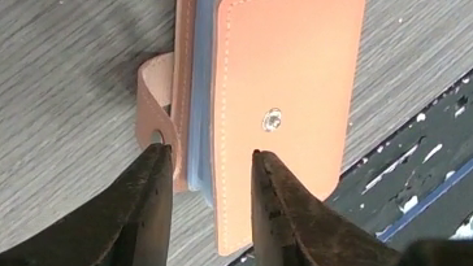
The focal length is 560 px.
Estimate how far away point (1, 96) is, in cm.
18.6
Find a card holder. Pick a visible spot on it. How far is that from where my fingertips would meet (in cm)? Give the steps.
Where the fingertips would meet: pixel (208, 151), depth: about 14.9 cm
Card holder: pixel (247, 92), depth: about 18.4 cm
Ahead = object depth - fingertip depth = 18.4 - 14.9 = 3.5 cm
Right of the fingertips: about 1.2 cm
Down from the fingertips: about -1.5 cm
Total distance = sqrt(ahead^2 + right^2 + down^2) = sqrt(3.5^2 + 1.2^2 + (-1.5)^2) = 4.0 cm
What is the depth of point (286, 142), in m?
0.21
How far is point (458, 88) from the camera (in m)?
0.29
